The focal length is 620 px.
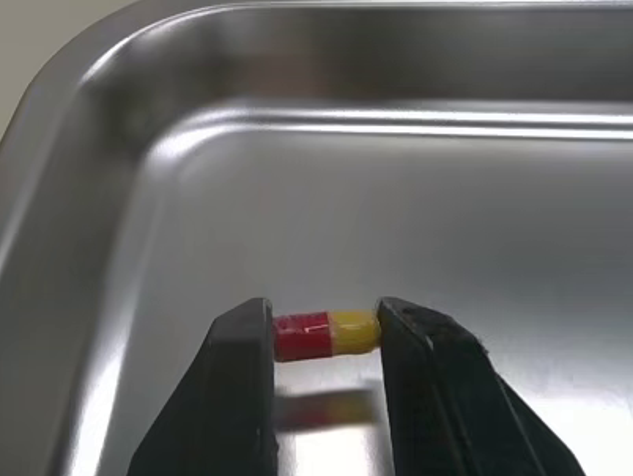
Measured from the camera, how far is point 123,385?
0.398 ft

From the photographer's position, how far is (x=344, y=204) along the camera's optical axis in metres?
0.145

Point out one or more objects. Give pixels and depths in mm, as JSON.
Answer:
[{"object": "red-yellow capsule", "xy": [326, 331], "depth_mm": 97}]

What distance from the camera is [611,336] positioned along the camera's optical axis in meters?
0.123

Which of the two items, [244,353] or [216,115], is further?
[216,115]

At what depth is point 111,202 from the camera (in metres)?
0.142

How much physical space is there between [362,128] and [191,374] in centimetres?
9.6

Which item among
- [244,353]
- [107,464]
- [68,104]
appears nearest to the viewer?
[244,353]

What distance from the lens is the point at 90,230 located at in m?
0.135

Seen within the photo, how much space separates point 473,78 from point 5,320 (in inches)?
4.56

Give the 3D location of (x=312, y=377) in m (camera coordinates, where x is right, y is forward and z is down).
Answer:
(-0.001, 0.120, 0.027)

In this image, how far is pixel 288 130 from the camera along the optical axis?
15.9cm

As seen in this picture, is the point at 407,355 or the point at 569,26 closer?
the point at 407,355

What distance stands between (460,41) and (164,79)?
7.2cm

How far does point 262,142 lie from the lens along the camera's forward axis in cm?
15.7

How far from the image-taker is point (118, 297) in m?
0.133

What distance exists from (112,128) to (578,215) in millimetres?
108

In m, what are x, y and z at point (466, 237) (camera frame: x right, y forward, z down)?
(0.033, 0.138, 0.000)
